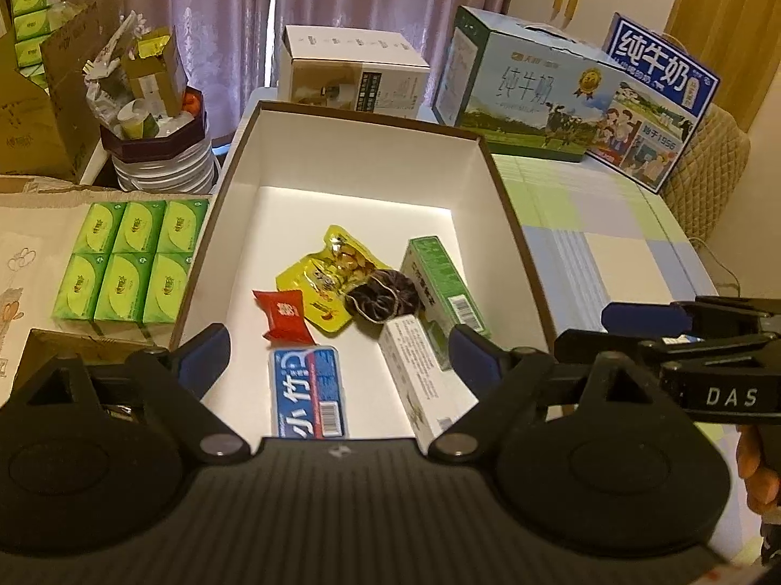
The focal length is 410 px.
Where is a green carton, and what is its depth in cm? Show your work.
Location: (440, 289)
Endpoints: (422, 307), (466, 286)
Span in pixels = √((466 − 422)² + (307 − 286)²) = 49 px
True span ≈ 4.1 cm
Depth = focal length × true span ÷ span in pixels = 410 × 4.1 ÷ 49 = 34.3 cm
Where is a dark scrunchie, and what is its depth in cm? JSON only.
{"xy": [380, 302], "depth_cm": 32.2}
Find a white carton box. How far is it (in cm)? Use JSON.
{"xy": [351, 71], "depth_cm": 44.6}
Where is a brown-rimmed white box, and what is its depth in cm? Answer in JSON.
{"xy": [351, 171], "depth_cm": 43.3}
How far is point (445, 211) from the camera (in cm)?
45.9
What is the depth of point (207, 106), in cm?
142.9
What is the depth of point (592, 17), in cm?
70.6
